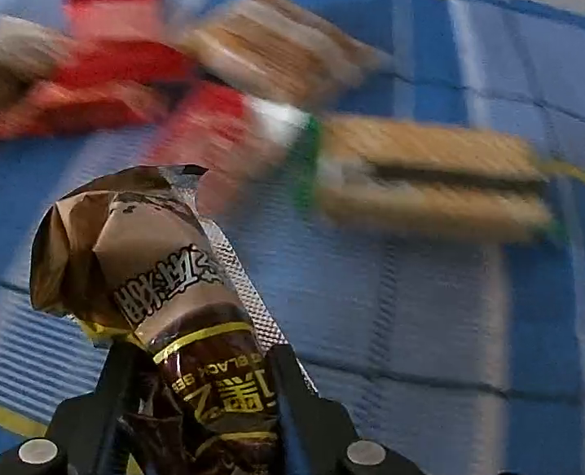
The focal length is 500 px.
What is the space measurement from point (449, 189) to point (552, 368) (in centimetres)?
7.3

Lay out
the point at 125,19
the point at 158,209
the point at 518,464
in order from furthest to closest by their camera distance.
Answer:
1. the point at 125,19
2. the point at 518,464
3. the point at 158,209

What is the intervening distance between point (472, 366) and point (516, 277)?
41 millimetres

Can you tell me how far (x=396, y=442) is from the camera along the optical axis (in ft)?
0.447

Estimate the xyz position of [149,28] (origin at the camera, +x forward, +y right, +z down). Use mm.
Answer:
(233, -70, -107)

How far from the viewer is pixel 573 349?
15.3 cm

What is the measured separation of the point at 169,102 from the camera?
0.220 metres

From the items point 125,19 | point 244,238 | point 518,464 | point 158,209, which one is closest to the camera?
point 158,209

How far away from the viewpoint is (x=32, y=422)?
132mm

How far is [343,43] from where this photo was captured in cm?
23.2

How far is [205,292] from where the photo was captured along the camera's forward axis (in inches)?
4.03

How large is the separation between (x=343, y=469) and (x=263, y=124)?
0.503 feet

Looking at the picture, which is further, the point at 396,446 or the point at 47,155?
the point at 47,155

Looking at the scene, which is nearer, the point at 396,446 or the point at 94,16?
the point at 396,446

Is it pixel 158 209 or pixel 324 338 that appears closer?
pixel 158 209

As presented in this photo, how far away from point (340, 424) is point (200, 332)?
33 millimetres

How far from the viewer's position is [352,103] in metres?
0.224

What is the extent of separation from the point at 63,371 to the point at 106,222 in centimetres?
7.0

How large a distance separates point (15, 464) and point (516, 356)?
5.81 inches

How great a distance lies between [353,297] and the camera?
165mm

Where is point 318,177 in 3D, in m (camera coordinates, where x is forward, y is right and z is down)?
(0.178, 0.010, -0.021)

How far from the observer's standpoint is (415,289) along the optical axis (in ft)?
0.550

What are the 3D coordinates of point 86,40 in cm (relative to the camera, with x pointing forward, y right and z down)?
(21.7, -9.8, -9.8)
